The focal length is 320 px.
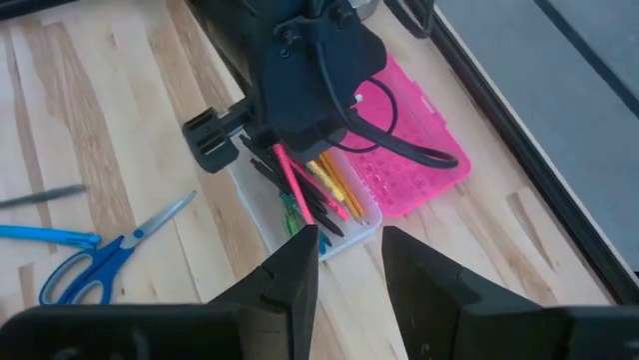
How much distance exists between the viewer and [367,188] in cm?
41.7

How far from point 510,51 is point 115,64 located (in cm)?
170.3

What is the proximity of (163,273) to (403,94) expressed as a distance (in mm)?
384

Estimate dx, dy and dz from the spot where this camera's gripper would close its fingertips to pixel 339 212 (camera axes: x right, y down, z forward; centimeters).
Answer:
(1.2, 1.7, 28.6)

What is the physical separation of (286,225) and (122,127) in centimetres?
25.9

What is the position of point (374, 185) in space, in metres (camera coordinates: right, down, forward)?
(0.069, 0.003, 0.418)

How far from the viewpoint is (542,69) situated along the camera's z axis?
1.535 metres

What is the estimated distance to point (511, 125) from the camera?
0.446 meters

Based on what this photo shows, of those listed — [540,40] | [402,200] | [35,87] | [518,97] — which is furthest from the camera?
[540,40]

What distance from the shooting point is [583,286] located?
393 mm

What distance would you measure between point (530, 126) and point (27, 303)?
1.692 meters

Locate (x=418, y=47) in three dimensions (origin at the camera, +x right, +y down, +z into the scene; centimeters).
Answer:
(15.0, -20.8, 49.9)

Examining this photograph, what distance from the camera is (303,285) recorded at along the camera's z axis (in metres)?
0.070

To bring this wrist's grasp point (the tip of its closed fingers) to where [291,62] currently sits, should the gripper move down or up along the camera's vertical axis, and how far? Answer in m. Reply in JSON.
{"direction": "up", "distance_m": 0.074}

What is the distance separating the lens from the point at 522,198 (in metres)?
0.426

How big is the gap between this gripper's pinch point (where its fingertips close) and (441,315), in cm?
4.6

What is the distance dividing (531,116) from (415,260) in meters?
1.678

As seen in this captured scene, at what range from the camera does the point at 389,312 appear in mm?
372

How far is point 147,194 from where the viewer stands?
1.325ft

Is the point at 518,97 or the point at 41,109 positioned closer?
the point at 41,109

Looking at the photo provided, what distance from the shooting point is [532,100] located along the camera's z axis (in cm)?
147.4

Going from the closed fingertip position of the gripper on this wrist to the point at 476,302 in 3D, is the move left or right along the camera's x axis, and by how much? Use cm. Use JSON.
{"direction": "right", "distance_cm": 1.8}

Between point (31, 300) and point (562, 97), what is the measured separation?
1.902 meters

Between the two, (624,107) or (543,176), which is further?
(624,107)

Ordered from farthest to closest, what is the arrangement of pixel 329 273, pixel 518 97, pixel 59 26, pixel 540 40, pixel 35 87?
pixel 540 40
pixel 518 97
pixel 59 26
pixel 35 87
pixel 329 273

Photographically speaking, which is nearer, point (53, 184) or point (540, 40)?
point (53, 184)

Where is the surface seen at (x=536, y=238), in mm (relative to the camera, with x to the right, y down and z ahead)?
(273, 70, 409)
